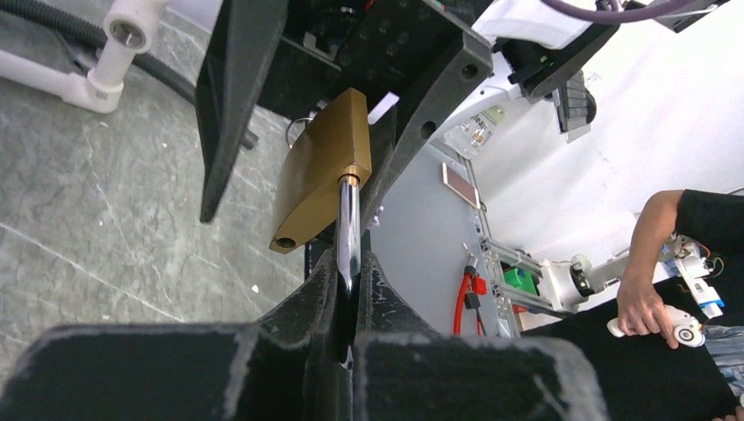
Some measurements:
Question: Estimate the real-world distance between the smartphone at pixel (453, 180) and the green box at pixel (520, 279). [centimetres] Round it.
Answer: 32 cm

